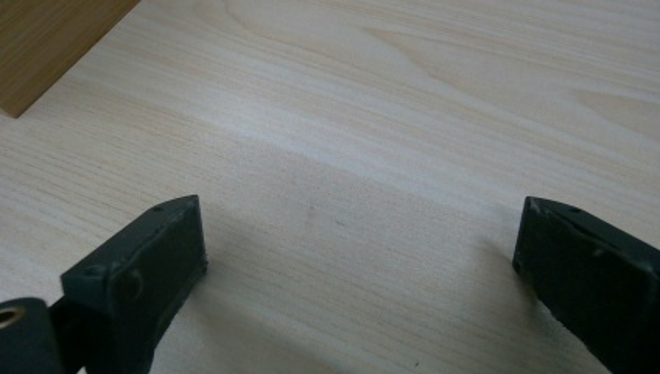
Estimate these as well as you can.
| the point at (470, 237) range from camera | 103 mm |
| the point at (143, 161)-the point at (547, 270) closer to camera | The point at (547, 270) |
| camera range to the box at (47, 39) | 125 mm |
| depth at the point at (419, 53) | 140 mm |
